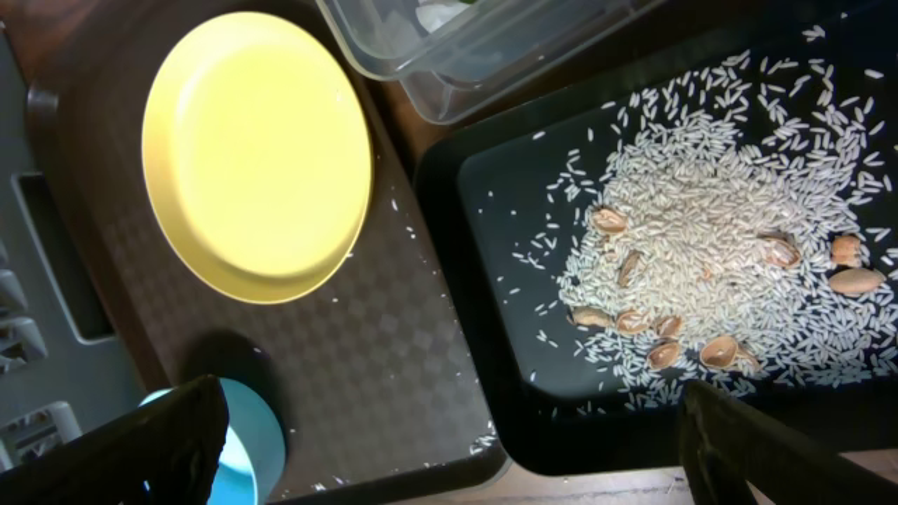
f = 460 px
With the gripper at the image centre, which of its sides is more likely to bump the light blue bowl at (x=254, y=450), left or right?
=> left
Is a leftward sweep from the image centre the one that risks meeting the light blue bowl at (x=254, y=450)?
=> yes
